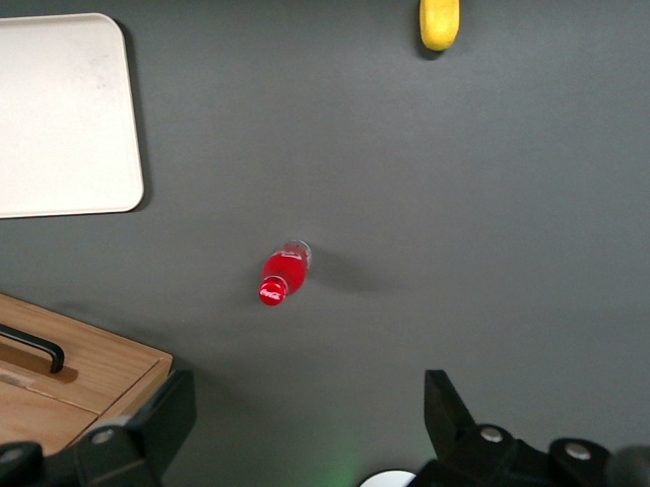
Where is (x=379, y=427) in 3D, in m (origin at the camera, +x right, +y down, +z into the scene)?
(0.082, 0.302, 0.640)

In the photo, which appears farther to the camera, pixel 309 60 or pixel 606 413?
pixel 606 413

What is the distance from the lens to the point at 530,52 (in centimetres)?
53.7

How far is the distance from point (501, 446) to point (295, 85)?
1.764 ft

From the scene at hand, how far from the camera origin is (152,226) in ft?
1.919

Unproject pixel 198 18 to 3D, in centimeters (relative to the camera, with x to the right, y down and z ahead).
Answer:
(-18.0, -31.1, 53.4)

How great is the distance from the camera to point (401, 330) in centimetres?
61.0

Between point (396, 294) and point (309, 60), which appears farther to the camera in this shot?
point (396, 294)

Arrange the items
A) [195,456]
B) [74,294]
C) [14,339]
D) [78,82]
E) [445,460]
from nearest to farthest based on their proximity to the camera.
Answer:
[445,460]
[14,339]
[78,82]
[74,294]
[195,456]

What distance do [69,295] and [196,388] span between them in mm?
245

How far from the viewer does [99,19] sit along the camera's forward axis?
1.756ft

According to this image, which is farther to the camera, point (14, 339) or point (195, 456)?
point (195, 456)

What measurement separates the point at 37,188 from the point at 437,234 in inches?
23.55

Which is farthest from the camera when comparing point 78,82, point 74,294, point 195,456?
point 195,456

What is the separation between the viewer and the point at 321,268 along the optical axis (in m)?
0.593

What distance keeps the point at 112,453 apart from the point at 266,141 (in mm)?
511

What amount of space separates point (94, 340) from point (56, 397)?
133 mm

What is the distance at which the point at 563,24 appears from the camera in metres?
0.531

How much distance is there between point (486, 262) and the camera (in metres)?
0.590

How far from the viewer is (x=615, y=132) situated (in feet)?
1.826

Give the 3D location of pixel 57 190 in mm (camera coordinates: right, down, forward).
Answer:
(-404, -80, 575)

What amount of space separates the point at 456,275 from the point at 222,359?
0.388 m

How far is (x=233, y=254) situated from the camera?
1.940 feet
